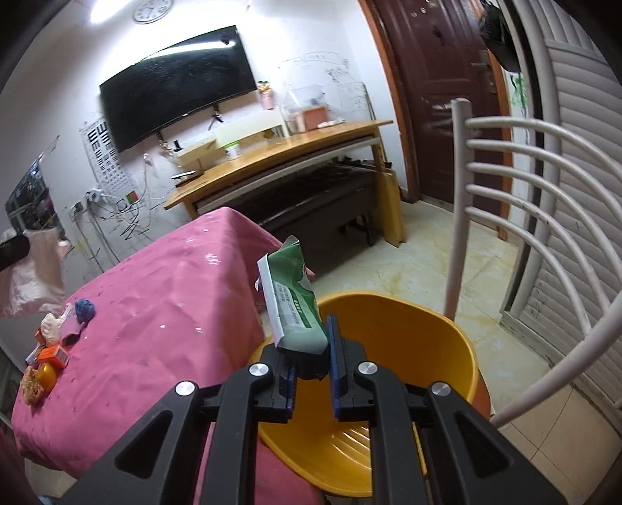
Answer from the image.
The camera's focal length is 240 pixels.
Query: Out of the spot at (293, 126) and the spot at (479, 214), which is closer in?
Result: the spot at (479, 214)
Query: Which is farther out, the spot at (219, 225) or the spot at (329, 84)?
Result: the spot at (329, 84)
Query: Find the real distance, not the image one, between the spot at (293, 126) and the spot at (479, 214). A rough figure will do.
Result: around 146 centimetres
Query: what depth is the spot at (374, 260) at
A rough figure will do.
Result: around 137 centimetres
